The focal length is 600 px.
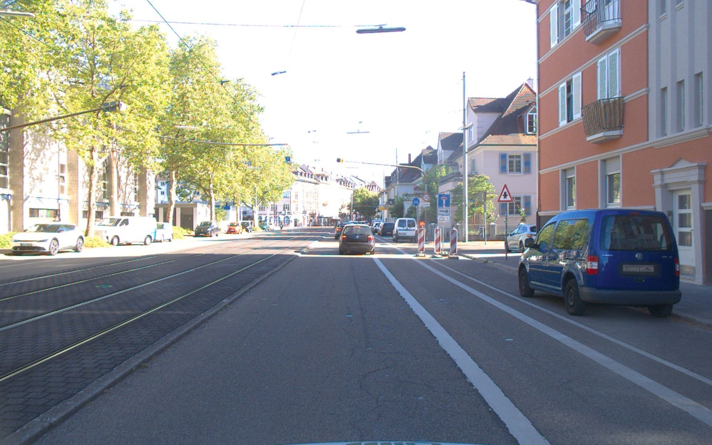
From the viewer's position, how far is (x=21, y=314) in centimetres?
940

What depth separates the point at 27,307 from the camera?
9951mm

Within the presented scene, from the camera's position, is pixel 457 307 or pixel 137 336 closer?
pixel 137 336

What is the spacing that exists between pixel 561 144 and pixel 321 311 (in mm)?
16189

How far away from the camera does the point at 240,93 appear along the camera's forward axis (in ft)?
171

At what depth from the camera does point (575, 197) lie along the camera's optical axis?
75.2 ft

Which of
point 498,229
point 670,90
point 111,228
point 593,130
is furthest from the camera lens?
point 498,229

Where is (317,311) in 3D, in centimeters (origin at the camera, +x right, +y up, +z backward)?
(-66, -144, -1020)

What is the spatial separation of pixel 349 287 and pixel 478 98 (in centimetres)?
4022

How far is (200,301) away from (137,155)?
1570 inches

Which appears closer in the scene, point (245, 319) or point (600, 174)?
point (245, 319)

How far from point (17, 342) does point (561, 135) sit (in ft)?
67.5

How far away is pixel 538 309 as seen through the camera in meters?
11.0

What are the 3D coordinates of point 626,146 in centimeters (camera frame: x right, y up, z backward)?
(809, 217, -1787)

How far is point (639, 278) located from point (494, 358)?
14.5ft

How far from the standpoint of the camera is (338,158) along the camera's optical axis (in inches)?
1725

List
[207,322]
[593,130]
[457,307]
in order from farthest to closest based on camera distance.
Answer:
[593,130], [457,307], [207,322]

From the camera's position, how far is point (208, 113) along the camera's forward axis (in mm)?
48128

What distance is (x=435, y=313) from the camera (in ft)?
33.5

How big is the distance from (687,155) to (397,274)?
828cm

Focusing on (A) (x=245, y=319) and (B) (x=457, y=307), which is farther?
(B) (x=457, y=307)

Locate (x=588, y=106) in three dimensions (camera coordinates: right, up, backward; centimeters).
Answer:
(745, 353, -1913)

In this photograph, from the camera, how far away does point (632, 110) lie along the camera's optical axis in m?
17.5
